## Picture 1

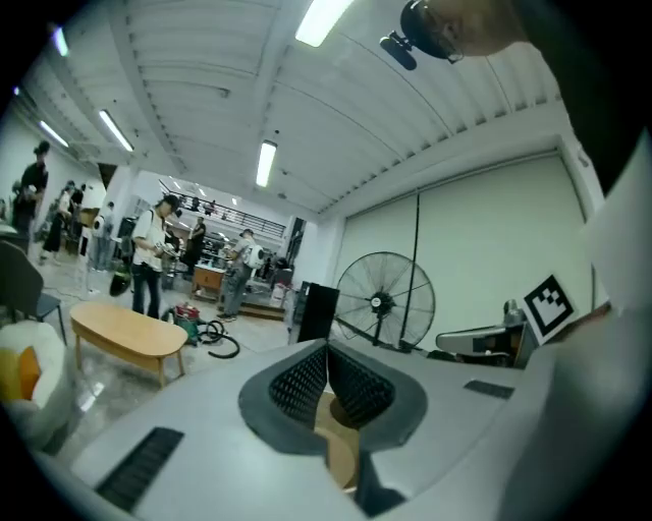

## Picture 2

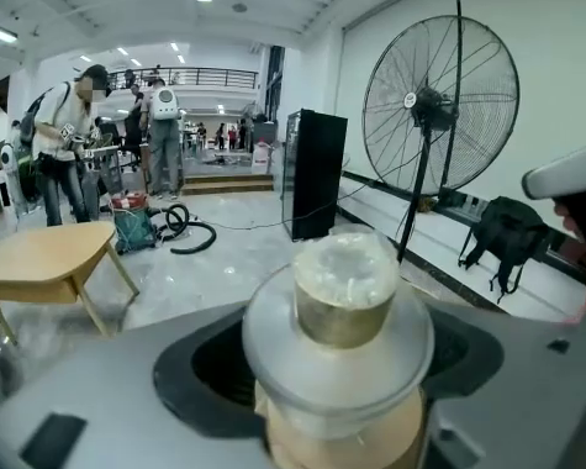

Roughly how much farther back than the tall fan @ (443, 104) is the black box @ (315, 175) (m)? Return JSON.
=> {"value_m": 0.96}
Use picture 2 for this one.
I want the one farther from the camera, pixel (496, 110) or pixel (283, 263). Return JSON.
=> {"value": "pixel (283, 263)"}
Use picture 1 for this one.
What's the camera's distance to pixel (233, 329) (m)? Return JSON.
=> {"value_m": 2.19}
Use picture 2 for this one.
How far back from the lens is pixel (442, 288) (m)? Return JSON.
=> {"value_m": 1.12}
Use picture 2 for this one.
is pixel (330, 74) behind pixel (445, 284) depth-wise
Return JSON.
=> {"value": true}
